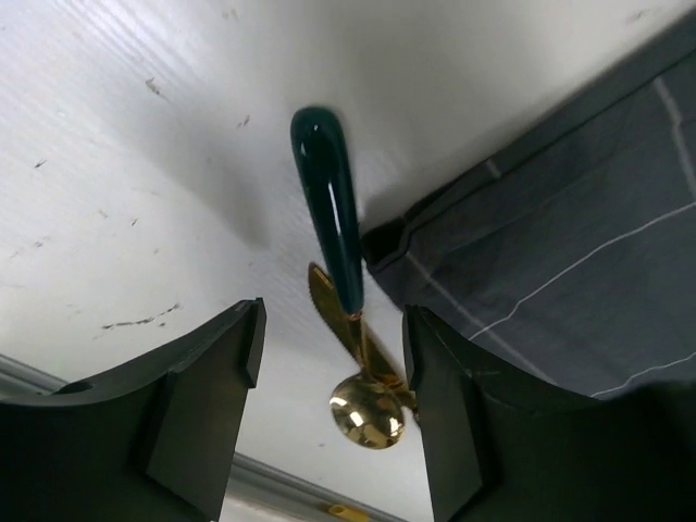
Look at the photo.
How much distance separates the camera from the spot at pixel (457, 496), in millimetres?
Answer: about 83 mm
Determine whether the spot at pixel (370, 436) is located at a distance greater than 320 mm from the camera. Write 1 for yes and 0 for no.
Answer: 0
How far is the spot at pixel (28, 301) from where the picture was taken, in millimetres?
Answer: about 175 mm
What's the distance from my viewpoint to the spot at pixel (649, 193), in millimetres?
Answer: about 141 mm
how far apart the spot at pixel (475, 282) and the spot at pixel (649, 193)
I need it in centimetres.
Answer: about 6.4 cm
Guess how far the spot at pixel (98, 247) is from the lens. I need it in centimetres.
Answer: about 15.7 cm
